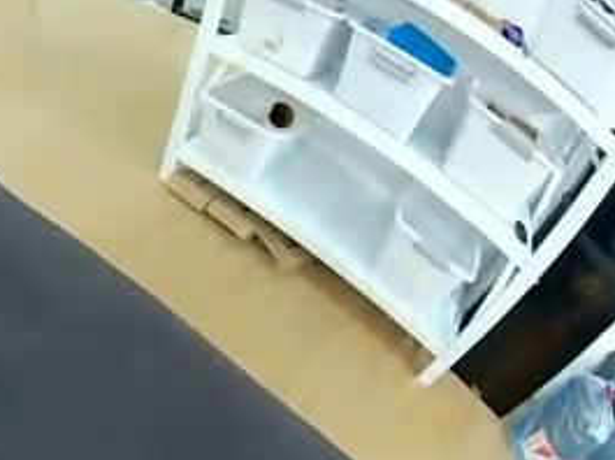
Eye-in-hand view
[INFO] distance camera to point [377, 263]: 1.471 m.
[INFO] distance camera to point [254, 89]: 1.573 m.
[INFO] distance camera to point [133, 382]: 0.284 m.
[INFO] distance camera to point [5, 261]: 0.305 m.
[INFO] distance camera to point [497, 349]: 1.465 m.
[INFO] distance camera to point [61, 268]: 0.323 m.
